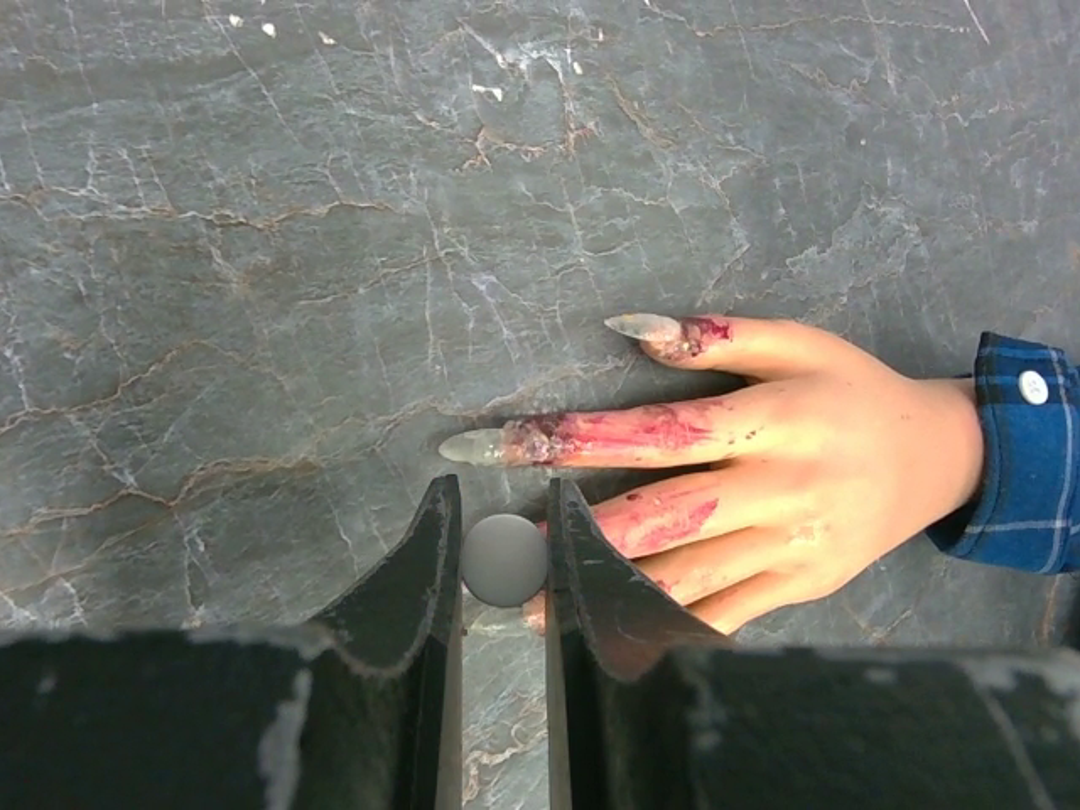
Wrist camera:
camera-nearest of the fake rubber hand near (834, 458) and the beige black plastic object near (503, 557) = the beige black plastic object
